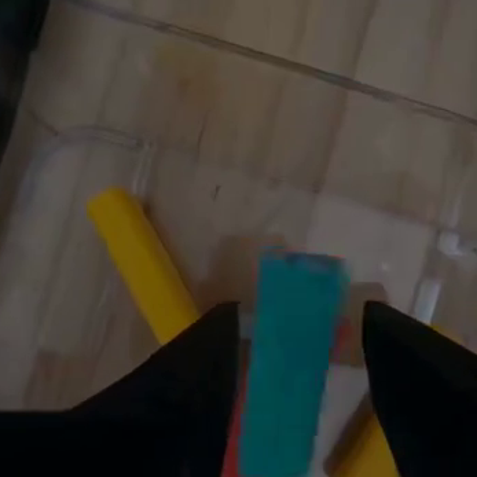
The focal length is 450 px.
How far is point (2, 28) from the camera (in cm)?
17.1
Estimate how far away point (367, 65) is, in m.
0.18
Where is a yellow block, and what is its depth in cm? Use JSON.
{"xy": [139, 254], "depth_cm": 15.5}
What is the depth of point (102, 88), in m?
0.18
